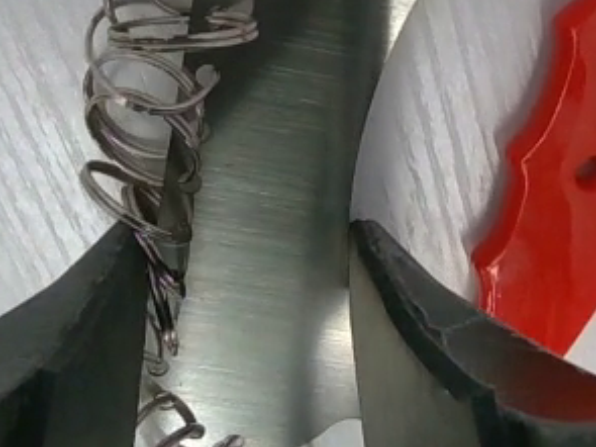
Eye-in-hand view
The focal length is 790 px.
I'd like the distance from the camera to the spot at pixel [498, 249]. Reply in plain English. 156 millimetres or so.
Is the spot at pixel [97, 344] farther from the camera than the spot at pixel [302, 120], or is it the other way around? Reply in plain English. That's the spot at pixel [302, 120].
i need the depth for the spot at pixel [81, 100]
Reply in plain English. Roughly 143 millimetres from the viewpoint.
Estimate how far from the lens the spot at pixel [455, 126] is. Reply in plain English. The depth is 148 millimetres.
Report the depth value at the spot at pixel [164, 320]. Reply in plain English. Around 156 millimetres.
Camera-to-spot at pixel [510, 106] range? Reply in plain English. 146 millimetres or so.
Calculate the distance from the spot at pixel [97, 344] to the spot at pixel [498, 249]. Reply in plain English. That's roughly 92 millimetres.
